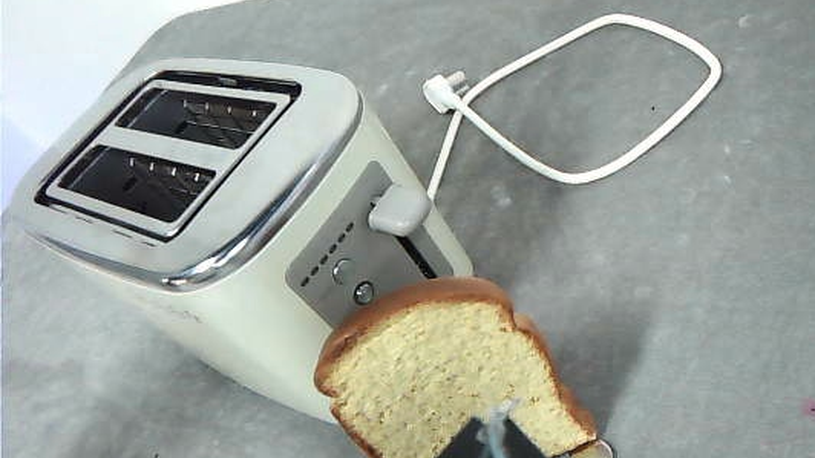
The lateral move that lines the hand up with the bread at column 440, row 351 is 26 mm to the left.
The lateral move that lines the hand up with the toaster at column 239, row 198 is 128 mm to the left.
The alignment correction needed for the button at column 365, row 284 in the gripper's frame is 75 mm to the left and 59 mm down.
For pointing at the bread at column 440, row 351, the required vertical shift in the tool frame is down.
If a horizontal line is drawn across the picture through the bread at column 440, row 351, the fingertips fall below it.
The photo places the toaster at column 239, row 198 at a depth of 339 mm.
